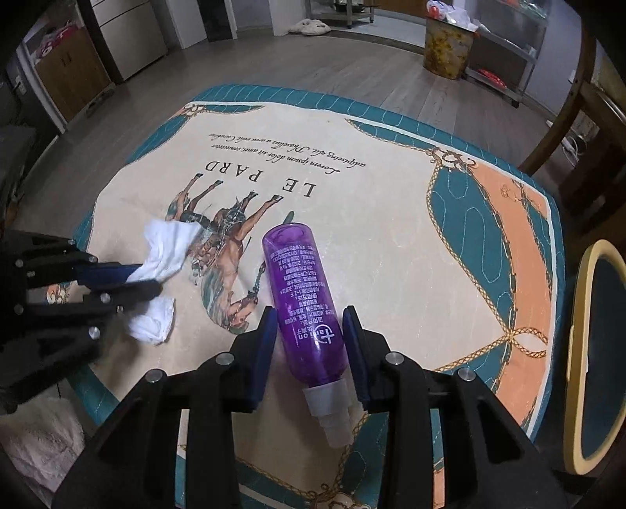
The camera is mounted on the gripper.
Query: Using depth, how far is the wood floor at 313,70 from the spot at 496,309? No need to be exact.
Result: approx. 101 cm
Query: Can you tell me which is farther away, the purple plastic bottle at 297,274 or the spot at 412,257?
Result: the spot at 412,257
Query: Camera-to-tissue at 164,250 range? No need to be exact.
Result: approx. 16 cm
Query: What depth does the camera see the wood floor at 313,70 at? No need to be exact.
Result: approx. 75 cm
Query: Which has more distance from the camera: the spot at 156,76 or the spot at 264,278?
Result: the spot at 156,76
Query: distance from camera to the spot at 379,384? No need to be exact.
Result: approx. 7 cm
Query: Looking at this photo, what's the depth of the spot at 496,309? No need to be exact.
Result: approx. 13 cm
